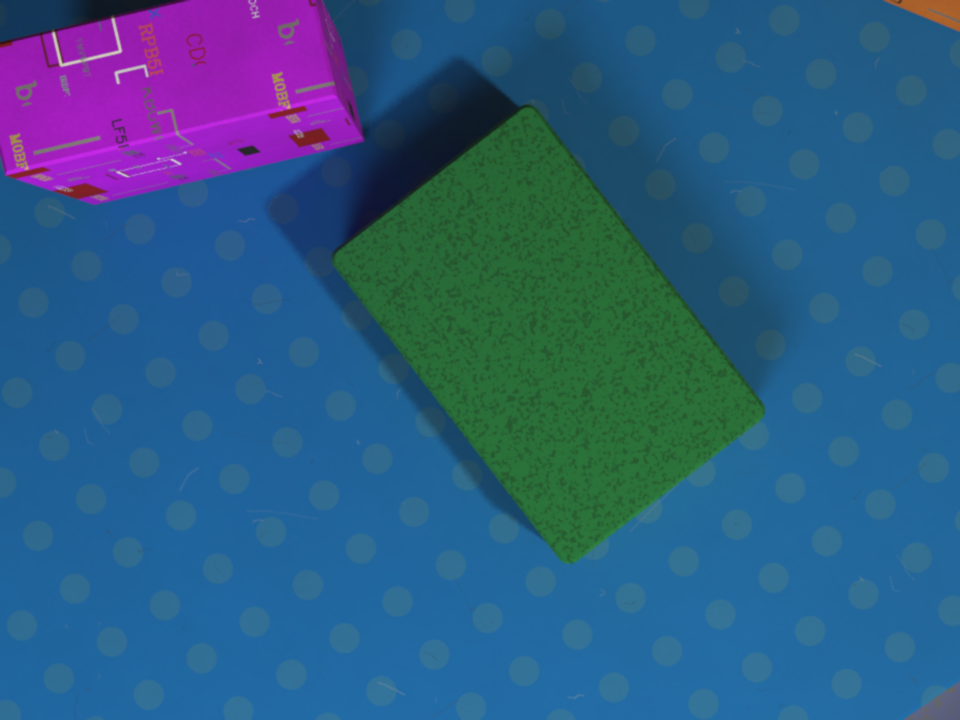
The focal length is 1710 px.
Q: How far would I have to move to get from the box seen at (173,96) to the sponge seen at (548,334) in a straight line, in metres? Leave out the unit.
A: 0.122
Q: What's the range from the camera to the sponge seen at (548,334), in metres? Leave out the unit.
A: 0.453
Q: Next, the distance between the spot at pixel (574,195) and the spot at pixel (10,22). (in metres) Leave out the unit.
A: 0.166
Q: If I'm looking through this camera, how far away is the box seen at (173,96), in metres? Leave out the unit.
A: 0.387
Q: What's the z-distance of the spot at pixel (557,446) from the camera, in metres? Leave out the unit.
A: 0.453
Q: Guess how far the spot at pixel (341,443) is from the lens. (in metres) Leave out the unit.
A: 0.479
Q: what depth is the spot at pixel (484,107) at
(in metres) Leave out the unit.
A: 0.477
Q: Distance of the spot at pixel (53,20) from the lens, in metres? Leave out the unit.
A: 0.477
